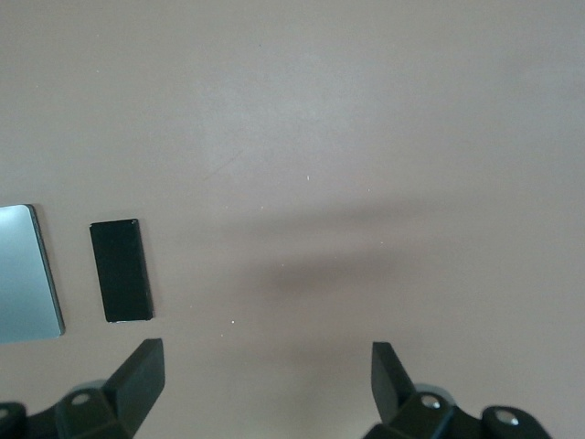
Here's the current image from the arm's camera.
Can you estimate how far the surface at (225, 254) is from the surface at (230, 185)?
about 104 mm
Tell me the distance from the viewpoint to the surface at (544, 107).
about 487 mm
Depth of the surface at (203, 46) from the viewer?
about 480 mm
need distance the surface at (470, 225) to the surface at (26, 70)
about 668 mm
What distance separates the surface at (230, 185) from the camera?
about 513 mm
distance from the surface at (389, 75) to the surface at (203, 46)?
about 258 mm
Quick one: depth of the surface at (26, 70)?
about 488 mm
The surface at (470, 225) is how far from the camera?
about 518 mm
